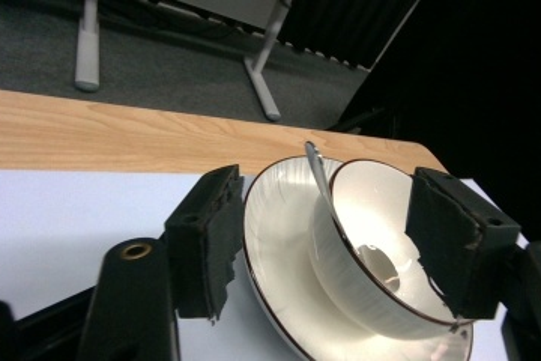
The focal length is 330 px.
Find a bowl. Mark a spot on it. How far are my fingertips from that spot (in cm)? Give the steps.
Where the fingertips would meet: pixel (323, 202), depth ≈ 11.4 cm
Bowl: pixel (376, 285), depth ≈ 15.2 cm
Forward = object depth − fingertip depth = 15.2 − 11.4 = 3.8 cm
Right of the fingertips ≈ 2.8 cm
Down from the fingertips ≈ 4.1 cm
Distance = √(forward² + right² + down²) = √(3.8² + 2.8² + 4.1²) = 6.3 cm
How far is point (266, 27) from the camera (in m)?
1.579
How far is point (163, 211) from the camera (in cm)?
21.1
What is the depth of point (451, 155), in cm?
122.7
